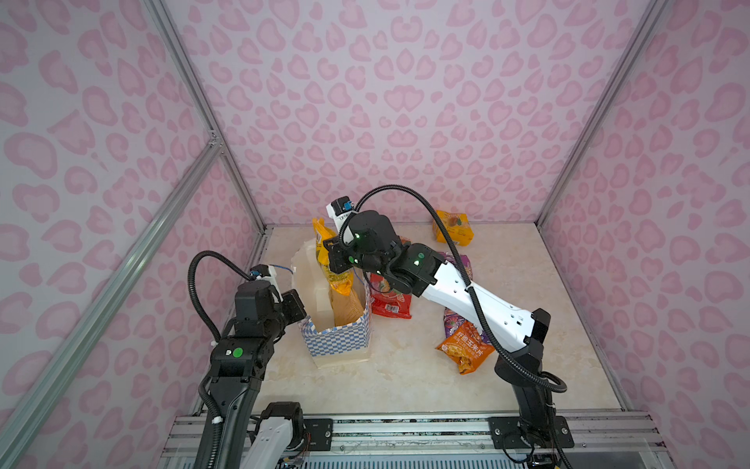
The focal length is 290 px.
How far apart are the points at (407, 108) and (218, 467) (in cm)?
94.1
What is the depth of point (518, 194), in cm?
115.9
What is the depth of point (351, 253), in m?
0.57
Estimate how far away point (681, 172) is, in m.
0.69
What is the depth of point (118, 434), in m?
0.62
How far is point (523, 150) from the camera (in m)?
1.02
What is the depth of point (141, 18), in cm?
66.7
